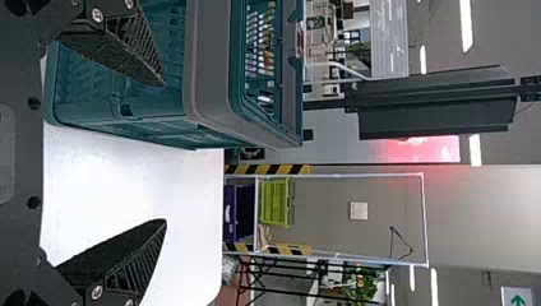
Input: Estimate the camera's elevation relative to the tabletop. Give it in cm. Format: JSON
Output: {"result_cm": 33.6}
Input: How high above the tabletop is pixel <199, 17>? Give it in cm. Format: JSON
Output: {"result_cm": 19.5}
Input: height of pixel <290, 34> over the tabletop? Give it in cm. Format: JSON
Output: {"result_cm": 21.2}
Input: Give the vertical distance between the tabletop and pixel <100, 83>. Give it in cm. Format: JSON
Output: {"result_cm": 7.3}
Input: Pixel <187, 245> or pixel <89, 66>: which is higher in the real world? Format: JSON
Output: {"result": "pixel <89, 66>"}
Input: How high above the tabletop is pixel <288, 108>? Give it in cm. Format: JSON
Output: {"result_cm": 21.2}
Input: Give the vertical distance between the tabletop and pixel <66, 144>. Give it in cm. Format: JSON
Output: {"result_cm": 0.0}
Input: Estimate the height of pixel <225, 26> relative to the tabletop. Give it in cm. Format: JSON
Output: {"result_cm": 22.1}
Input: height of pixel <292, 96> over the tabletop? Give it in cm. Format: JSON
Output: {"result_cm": 21.9}
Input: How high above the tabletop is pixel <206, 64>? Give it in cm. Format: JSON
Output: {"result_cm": 20.4}
